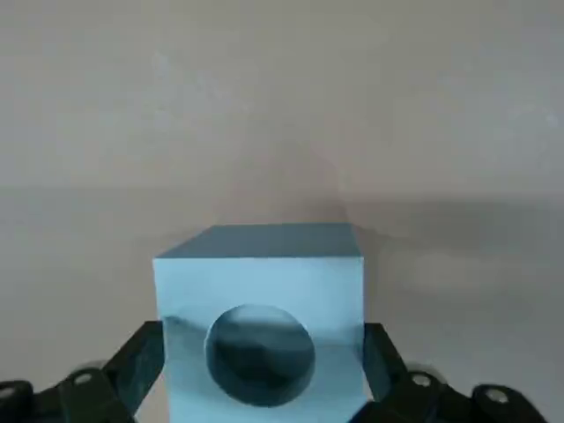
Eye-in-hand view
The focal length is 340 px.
closer to viewer the point at column 245, row 250 vs the point at column 427, row 20: point at column 245, row 250
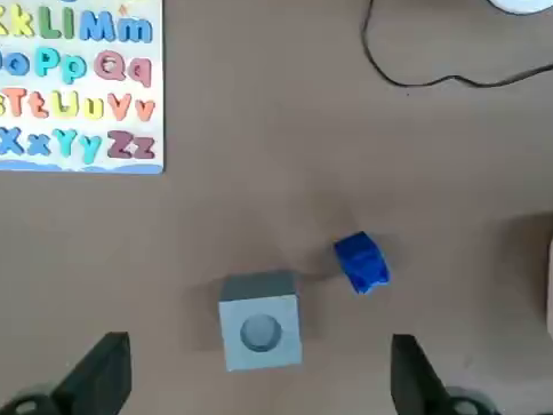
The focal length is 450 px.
closer to viewer the point at column 423, row 228 vs the point at column 366, row 276: point at column 366, row 276
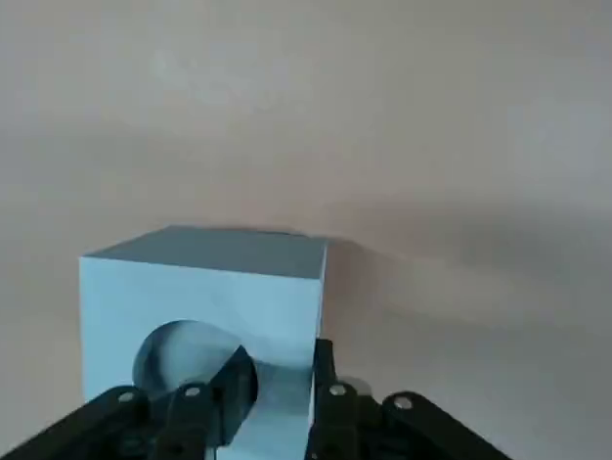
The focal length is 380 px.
closer to viewer the point at column 70, row 101 vs the point at column 156, row 401: point at column 156, row 401
